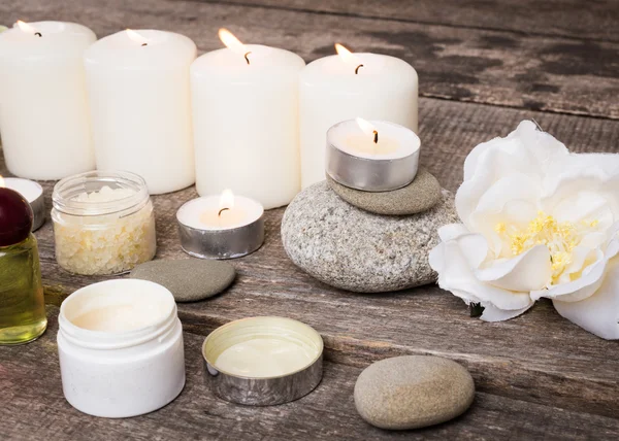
spatial distance the smooth oval pebble at pixel (413, 392) to the white pillar candle at pixel (247, 121):
18.9 centimetres
range to the spot at (71, 145):
72.3 centimetres
the gray stone at pixel (362, 241) camera depth:
59.9 centimetres
distance from the metal tin of cream at pixel (262, 362) to the spot at (444, 343):
7.2 centimetres
